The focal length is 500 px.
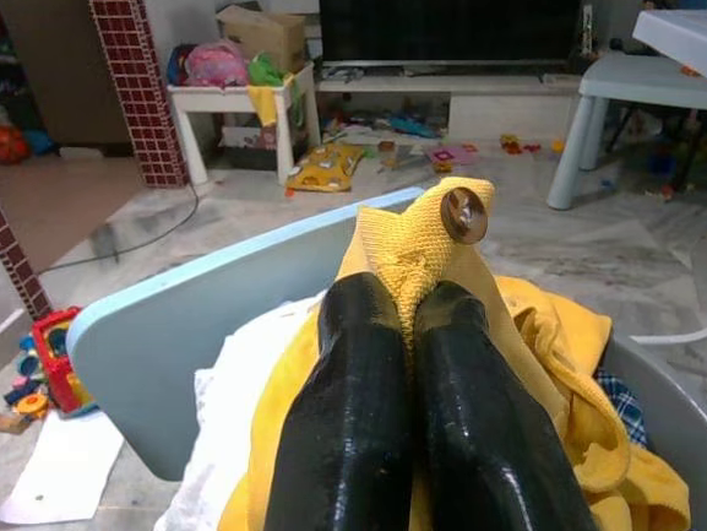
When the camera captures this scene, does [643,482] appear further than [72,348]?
No

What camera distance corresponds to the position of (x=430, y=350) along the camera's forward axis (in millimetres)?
71

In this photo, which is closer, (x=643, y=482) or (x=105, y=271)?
(x=643, y=482)

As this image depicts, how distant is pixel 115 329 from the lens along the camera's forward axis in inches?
14.07

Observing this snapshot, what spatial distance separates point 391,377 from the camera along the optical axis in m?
0.066

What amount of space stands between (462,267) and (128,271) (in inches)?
62.01

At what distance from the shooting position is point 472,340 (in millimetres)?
71

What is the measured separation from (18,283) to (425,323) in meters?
1.383

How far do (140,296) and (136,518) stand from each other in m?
0.707

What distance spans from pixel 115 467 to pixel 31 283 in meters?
0.550

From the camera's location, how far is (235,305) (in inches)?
15.62

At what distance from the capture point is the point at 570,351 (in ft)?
1.227

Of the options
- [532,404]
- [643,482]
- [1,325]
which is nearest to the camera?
[532,404]

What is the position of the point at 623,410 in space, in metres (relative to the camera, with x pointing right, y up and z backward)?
(0.198, -0.106, -0.356)

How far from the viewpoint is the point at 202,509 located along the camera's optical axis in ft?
0.929

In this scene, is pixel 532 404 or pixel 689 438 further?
pixel 689 438

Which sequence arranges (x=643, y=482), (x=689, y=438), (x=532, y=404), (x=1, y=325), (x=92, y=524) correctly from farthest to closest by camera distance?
(x=1, y=325), (x=92, y=524), (x=689, y=438), (x=643, y=482), (x=532, y=404)

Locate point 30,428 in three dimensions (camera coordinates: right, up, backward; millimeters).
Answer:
(-669, -338, -1036)

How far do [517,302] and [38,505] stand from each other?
3.160ft

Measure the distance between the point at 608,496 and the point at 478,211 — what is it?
0.585 feet

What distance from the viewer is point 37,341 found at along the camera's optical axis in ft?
3.559

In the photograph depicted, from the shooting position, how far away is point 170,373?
15.10 inches

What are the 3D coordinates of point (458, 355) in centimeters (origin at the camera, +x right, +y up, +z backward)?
(1.4, -1.2, -6.8)
